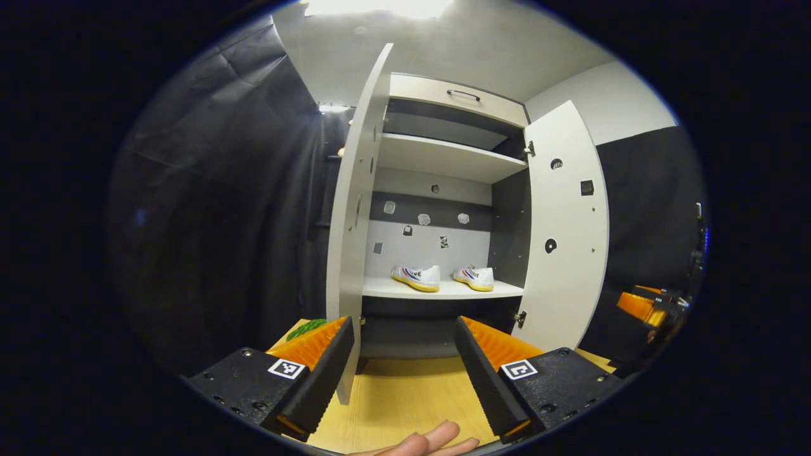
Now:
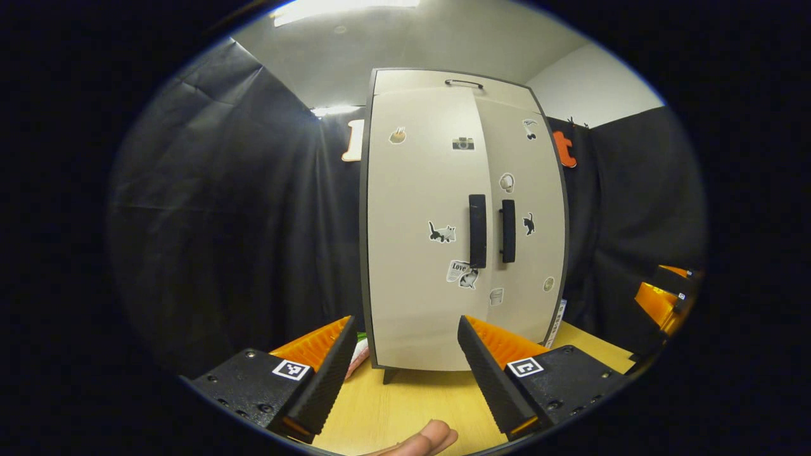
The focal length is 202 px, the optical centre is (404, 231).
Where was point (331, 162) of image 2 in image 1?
[326, 155]
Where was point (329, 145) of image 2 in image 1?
[328, 139]
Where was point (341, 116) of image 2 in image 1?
[343, 114]
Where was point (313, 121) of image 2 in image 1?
[317, 115]
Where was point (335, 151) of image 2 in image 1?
[332, 145]
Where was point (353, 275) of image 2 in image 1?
hidden
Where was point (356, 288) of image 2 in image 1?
hidden
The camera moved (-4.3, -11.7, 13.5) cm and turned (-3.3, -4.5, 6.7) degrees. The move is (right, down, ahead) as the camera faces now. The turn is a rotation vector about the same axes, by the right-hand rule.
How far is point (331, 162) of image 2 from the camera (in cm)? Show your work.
In image 1: (326, 155)
Lens distortion: too large to triangulate
Depth ≈ 83.8 cm
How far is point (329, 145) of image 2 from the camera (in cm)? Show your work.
In image 1: (328, 139)
Lens distortion: too large to triangulate
Depth ≈ 83.8 cm
